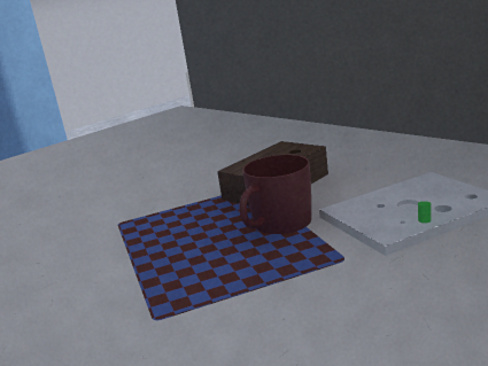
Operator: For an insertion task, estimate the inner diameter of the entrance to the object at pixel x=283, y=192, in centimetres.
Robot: 9.1 cm.
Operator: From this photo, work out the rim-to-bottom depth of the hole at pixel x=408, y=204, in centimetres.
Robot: 0.6 cm.
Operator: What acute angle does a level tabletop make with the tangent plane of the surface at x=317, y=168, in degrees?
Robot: 90 deg.
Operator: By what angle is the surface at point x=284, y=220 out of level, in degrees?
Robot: 85 deg.
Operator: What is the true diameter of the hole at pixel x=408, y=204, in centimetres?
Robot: 3.1 cm.
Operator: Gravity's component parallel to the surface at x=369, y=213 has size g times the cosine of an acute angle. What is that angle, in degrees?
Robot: 90 deg.
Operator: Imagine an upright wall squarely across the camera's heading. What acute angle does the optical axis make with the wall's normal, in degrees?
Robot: 20 deg.
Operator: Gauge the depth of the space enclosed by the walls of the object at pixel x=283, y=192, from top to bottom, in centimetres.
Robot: 8.6 cm.
